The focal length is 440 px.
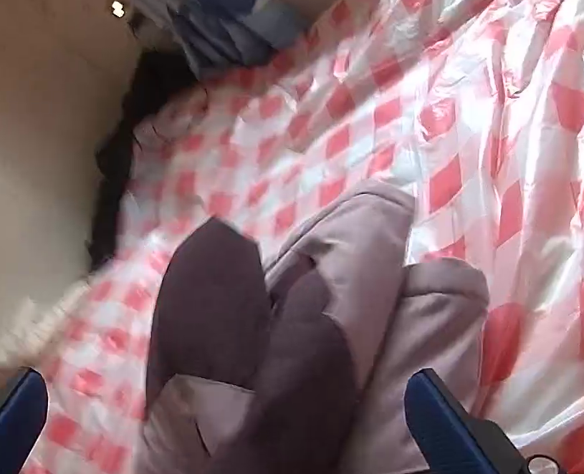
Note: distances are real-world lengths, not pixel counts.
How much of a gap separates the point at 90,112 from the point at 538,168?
143.3cm

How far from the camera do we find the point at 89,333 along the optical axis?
849 millimetres

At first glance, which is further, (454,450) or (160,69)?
(160,69)

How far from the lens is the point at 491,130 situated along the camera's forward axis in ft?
1.514

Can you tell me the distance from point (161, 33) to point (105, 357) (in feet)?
3.045

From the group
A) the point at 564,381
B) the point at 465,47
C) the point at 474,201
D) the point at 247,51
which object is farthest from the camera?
the point at 247,51

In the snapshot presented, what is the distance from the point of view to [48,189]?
48.20 inches

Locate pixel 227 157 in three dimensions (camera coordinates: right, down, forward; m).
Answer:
(-0.150, -0.188, 1.033)

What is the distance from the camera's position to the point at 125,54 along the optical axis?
141.7cm

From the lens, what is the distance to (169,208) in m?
1.080

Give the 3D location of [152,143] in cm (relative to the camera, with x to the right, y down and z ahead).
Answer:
(-37.1, -25.5, 113.6)

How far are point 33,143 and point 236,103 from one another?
2.278 ft

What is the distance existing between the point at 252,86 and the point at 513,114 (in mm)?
799

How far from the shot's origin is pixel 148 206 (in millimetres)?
1121

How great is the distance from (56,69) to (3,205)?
571 millimetres

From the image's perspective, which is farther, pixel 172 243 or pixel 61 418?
pixel 172 243

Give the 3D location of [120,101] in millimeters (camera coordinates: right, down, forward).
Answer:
(-613, -504, 1482)

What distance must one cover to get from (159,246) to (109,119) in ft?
2.272

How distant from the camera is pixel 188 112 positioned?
44.66 inches

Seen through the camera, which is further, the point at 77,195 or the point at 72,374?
the point at 77,195

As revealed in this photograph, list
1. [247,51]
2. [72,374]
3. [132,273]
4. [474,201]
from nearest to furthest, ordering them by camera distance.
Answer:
[474,201] → [72,374] → [132,273] → [247,51]

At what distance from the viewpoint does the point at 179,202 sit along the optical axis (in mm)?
1066

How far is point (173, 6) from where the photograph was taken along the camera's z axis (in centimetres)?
106.1
